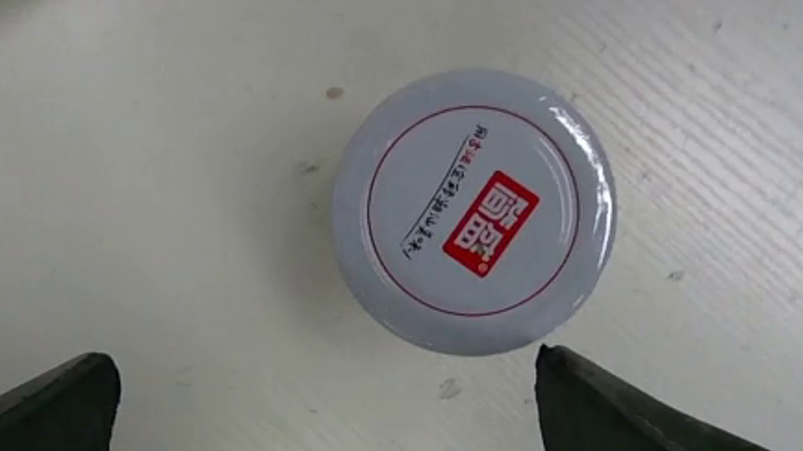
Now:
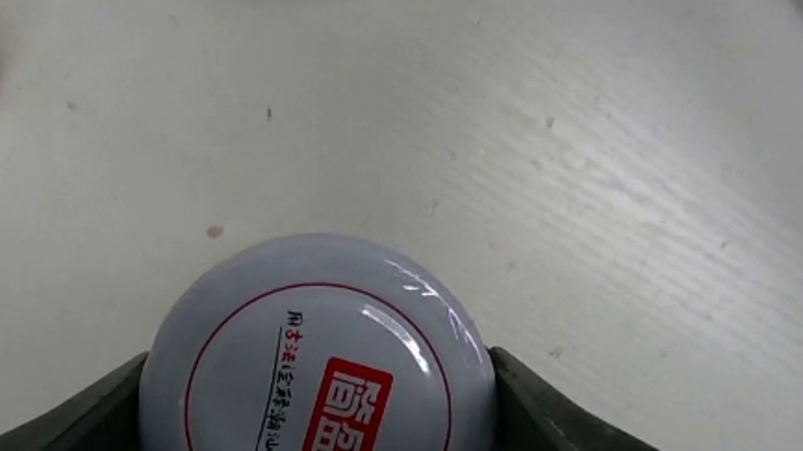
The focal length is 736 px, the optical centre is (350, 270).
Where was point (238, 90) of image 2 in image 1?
out of view
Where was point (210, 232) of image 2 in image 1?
[330, 93]
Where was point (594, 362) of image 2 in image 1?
[715, 293]
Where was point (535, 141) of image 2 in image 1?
[695, 44]
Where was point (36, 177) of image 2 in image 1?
[158, 10]
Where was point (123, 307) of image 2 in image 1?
[228, 159]
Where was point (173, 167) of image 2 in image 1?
[301, 19]
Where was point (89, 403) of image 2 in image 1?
on the gripper
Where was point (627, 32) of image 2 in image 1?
out of view
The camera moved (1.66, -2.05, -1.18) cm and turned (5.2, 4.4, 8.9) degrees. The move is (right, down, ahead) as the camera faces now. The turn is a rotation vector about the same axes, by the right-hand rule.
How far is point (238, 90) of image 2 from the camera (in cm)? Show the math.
In image 1: out of view, so can't triangulate
Depth ≈ 26.4 cm
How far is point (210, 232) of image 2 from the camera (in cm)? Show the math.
In image 1: (330, 93)
Lens distortion: small
With the camera's turn undone = (330, 93) rotated by (-5.2, -4.4, -8.9) degrees = (252, 171)
Shift in y = 171 - 232 = -61 px
Pixels from centre = 171 - 270 = -99 px
Depth = (focal length × move down - pixels from centre × move ahead) / shift = (736 × (-2.05) - (-99) × (-1.18)) / (-61) = (-1508.8 - 116.82) / (-61) = -1625.62 / (-61) = 26.6 cm
